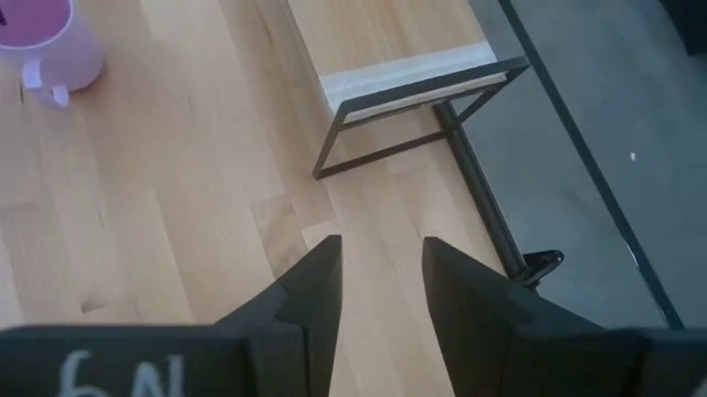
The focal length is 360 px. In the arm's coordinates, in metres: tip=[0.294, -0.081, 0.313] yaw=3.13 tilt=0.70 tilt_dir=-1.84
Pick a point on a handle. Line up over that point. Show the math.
Handle: pixel (55, 94)
Spot straight below the gripper: (302, 299)
Offset right in the image ≈ -0.273 m
Offset up in the image ≈ 0.203 m
Image right, in the arm's axes = (cos(yaw), sin(yaw)) = (cos(3.13), sin(3.13)) = (-1.000, 0.012)
Image up, in the arm's axes = (-sin(yaw), cos(yaw)) = (-0.012, -1.000)
Move = offset right · image right + offset up · image up = -0.273 · (-1.000, 0.012) + 0.203 · (-0.012, -1.000) = (0.271, -0.206) m
Goal = tip + move = (0.294, -0.081) + (0.271, -0.206) = (0.565, -0.287) m
Length of the move = √(0.271² + (-0.206)²) = 0.340 m
Lined up to begin with (within 0.02 m)? 0.340 ≥ 0.02, so no
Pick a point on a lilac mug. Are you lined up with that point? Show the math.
Lilac mug: pixel (50, 45)
Spot straight below the gripper: (302, 299)
Offset right in the image ≈ -0.253 m
Offset up in the image ≈ 0.220 m
Image right, in the arm's axes = (cos(yaw), sin(yaw)) = (cos(3.13), sin(3.13)) = (-1.000, 0.012)
Image up, in the arm's axes = (-sin(yaw), cos(yaw)) = (-0.012, -1.000)
Move = offset right · image right + offset up · image up = -0.253 · (-1.000, 0.012) + 0.220 · (-0.012, -1.000) = (0.250, -0.223) m
Goal = tip + move = (0.294, -0.081) + (0.250, -0.223) = (0.544, -0.304) m
Length of the move = √(0.250² + (-0.223)²) = 0.335 m
Lined up (within 0.02 m)? 0.335 ≥ 0.02, so no
